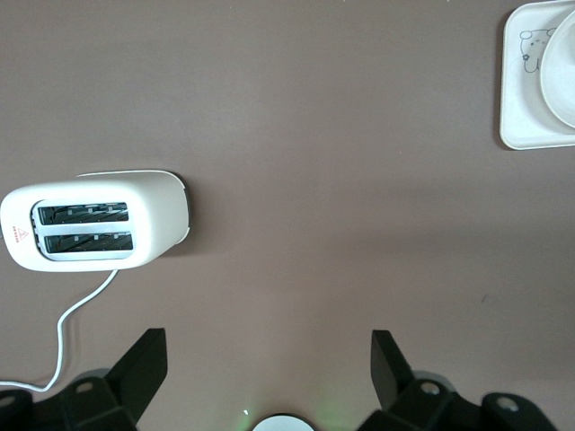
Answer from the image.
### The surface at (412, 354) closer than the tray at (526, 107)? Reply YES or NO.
NO

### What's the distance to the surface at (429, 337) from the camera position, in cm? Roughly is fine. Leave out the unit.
66

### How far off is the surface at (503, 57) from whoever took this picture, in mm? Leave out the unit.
557

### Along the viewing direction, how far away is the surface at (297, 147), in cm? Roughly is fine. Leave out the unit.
60

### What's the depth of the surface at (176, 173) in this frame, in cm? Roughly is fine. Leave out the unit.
62

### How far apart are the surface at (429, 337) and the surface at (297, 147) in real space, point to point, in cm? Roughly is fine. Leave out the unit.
44

